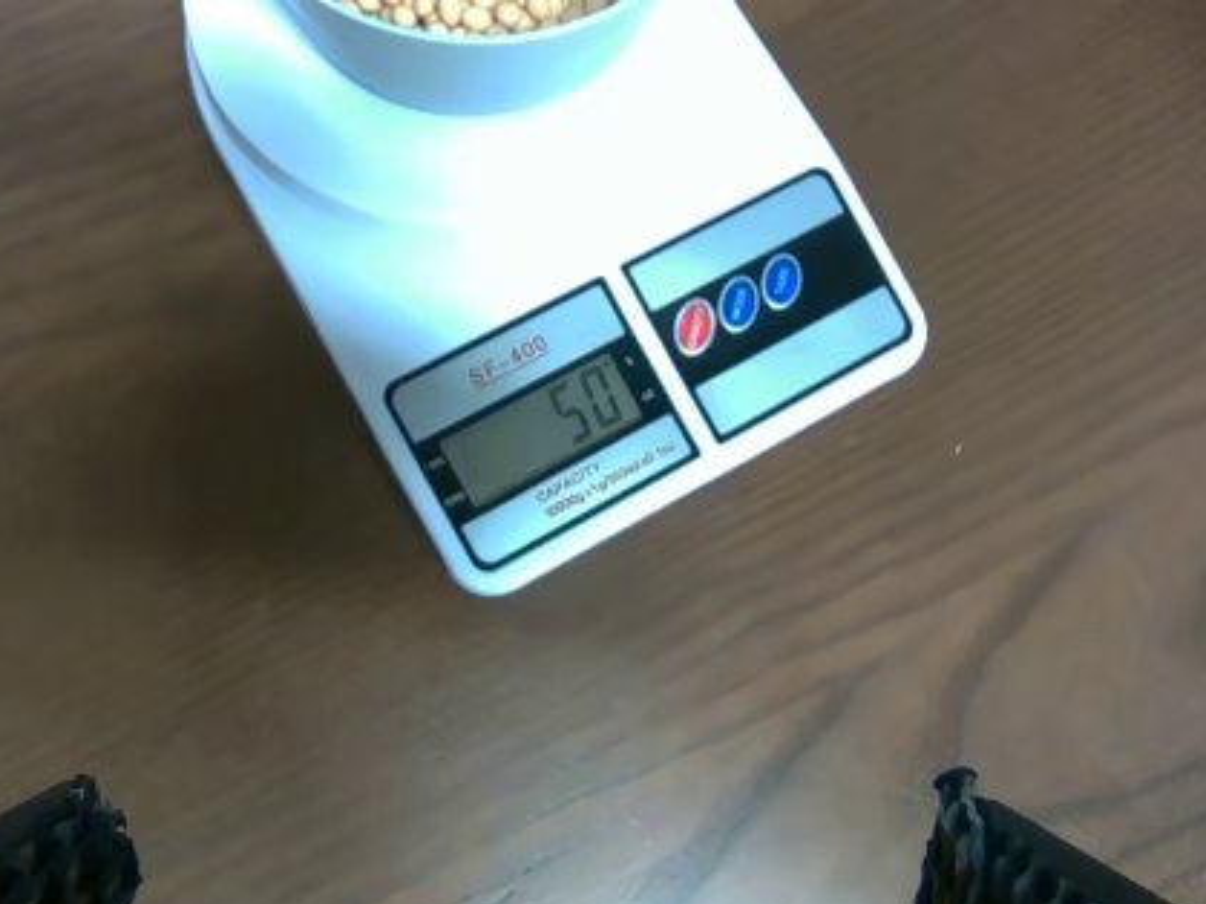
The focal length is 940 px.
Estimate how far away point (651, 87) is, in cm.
25.6
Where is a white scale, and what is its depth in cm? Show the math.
Position in the image: (594, 272)
Endpoints: (312, 317), (775, 64)
Size in pixels = √((775 − 312)² + (317 − 64)²) = 528 px
True size ≈ 15.0 cm
Distance from the camera = focal length × true size / size in pixels = 940 × 15.0 / 528 = 26.7 cm
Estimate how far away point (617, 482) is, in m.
0.25
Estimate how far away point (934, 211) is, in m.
0.29
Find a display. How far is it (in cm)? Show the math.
Position in the image: (574, 413)
Endpoints: (458, 476), (625, 385)
Size in pixels = √((625 − 458)² + (476 − 385)²) = 190 px
True size ≈ 5.1 cm
Distance from the camera = focal length × true size / size in pixels = 940 × 5.1 / 190 = 25.2 cm
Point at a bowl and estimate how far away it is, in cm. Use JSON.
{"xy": [441, 73], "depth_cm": 20.7}
